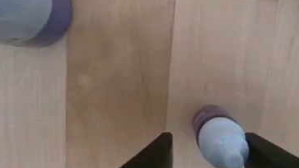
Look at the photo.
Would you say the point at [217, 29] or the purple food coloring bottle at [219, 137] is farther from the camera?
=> That's the point at [217, 29].
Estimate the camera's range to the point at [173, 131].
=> The camera is 12.7 centimetres from the point at [173, 131].
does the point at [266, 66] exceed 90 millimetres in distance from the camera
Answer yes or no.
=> Yes.
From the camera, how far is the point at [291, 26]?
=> It's about 11.9 centimetres away.
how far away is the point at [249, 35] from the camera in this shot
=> Somewhere near 12.0 centimetres.
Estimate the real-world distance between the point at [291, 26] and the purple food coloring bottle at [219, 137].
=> Just about 6.6 centimetres.
